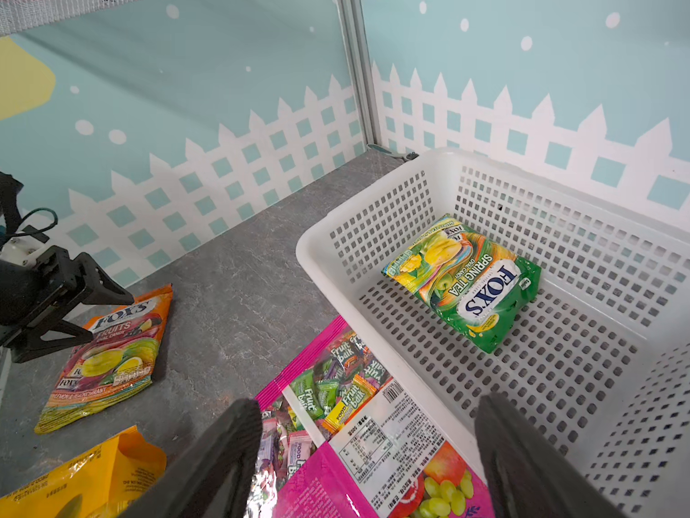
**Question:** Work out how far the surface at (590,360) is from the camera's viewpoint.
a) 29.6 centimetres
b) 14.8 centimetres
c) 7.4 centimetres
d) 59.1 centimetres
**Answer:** a) 29.6 centimetres

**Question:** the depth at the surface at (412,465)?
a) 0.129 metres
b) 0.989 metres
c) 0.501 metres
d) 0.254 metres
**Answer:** d) 0.254 metres

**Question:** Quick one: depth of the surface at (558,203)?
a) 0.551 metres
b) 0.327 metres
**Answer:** b) 0.327 metres

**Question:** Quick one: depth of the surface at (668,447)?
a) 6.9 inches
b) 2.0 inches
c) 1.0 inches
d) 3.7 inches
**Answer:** a) 6.9 inches

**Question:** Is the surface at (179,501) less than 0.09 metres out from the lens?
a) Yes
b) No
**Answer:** a) Yes

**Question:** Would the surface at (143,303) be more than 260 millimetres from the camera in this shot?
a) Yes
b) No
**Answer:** a) Yes

